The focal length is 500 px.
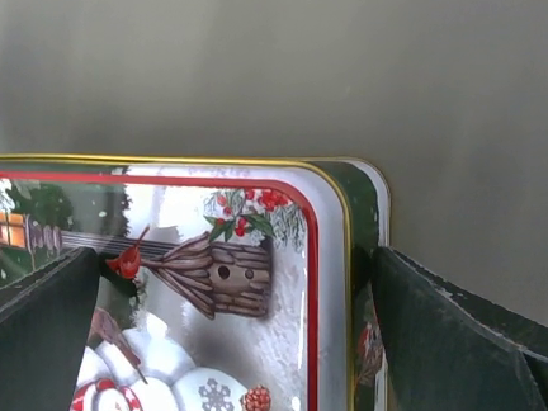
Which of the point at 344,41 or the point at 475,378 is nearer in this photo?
the point at 475,378

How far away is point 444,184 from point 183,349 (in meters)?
0.095

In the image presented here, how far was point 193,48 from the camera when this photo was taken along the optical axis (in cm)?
19.9

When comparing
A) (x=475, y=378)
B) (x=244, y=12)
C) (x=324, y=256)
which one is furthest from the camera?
(x=244, y=12)

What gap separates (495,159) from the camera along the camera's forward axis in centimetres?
15.3

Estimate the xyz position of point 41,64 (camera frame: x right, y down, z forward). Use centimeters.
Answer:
(-11.8, -7.2, 24.3)

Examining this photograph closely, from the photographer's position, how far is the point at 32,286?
4.14 inches

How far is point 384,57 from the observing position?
0.538 ft

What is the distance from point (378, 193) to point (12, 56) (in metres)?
0.212

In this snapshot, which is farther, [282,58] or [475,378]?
[282,58]

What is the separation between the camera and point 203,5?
19.4 centimetres

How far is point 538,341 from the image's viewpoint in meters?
0.082

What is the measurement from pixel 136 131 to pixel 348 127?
0.098m

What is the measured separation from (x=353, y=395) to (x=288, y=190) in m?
0.053

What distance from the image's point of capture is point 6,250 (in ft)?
0.537

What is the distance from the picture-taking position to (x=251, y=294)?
0.121m

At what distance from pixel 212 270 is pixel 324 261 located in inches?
1.16

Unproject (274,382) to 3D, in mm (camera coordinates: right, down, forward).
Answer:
(0, 43, 121)

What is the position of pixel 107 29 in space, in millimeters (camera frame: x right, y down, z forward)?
(-76, -80, 220)

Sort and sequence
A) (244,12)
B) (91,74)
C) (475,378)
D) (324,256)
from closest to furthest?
(475,378) → (324,256) → (244,12) → (91,74)

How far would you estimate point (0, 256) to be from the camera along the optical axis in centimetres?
16.6

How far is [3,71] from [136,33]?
9.8 cm
